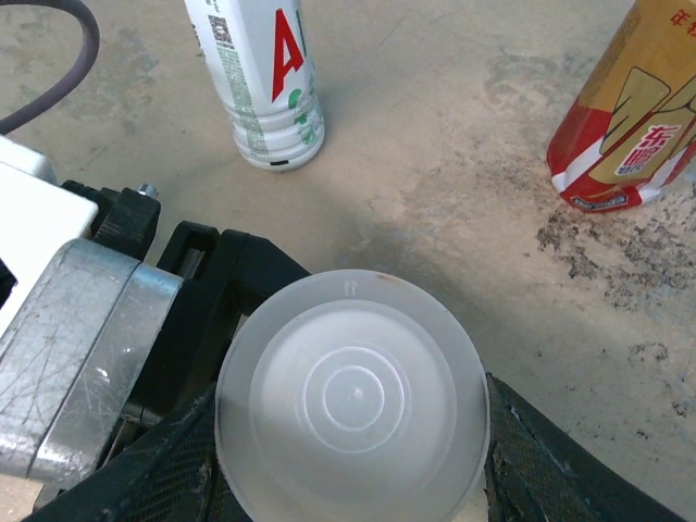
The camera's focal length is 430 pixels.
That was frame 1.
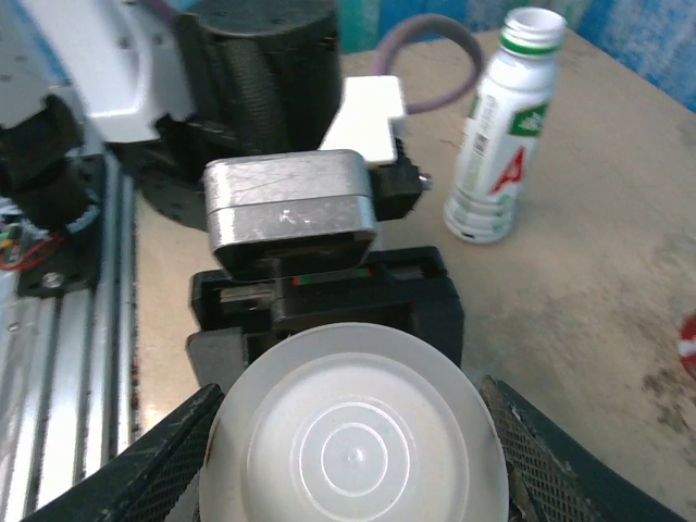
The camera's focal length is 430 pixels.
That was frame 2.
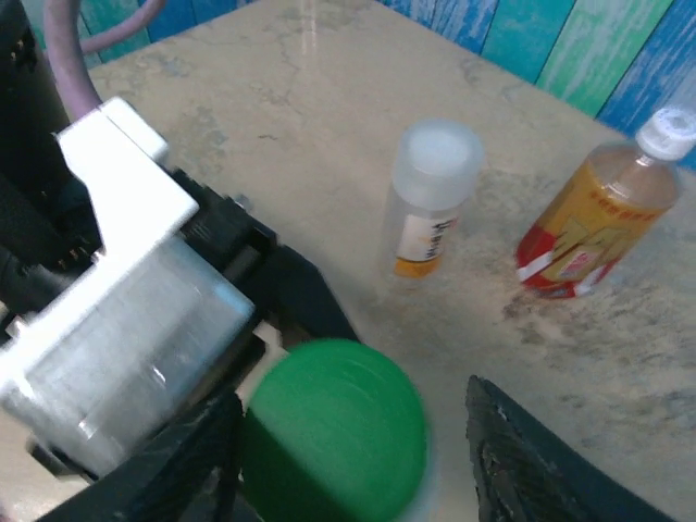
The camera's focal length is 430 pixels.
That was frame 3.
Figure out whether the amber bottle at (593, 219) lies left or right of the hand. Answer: right
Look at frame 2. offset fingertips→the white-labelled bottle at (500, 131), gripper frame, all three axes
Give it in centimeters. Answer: 11.1 cm to the right; 0.9 cm up; 26.2 cm forward
